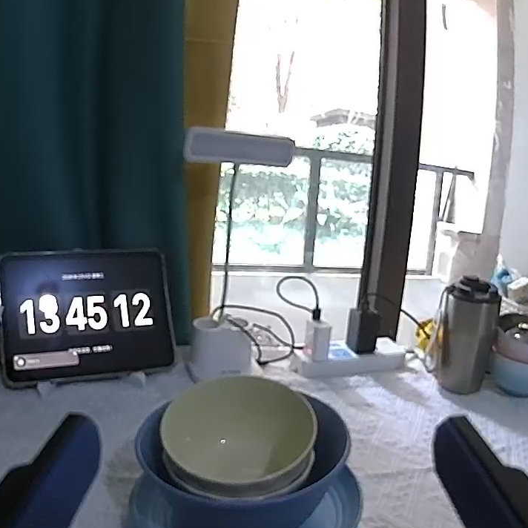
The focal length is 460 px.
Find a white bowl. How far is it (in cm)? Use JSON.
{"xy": [234, 434], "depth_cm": 37.1}
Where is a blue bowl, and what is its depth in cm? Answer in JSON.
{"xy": [515, 377], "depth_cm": 59.6}
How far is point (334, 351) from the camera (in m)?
0.71
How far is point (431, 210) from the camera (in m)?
2.45
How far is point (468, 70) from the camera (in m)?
2.08
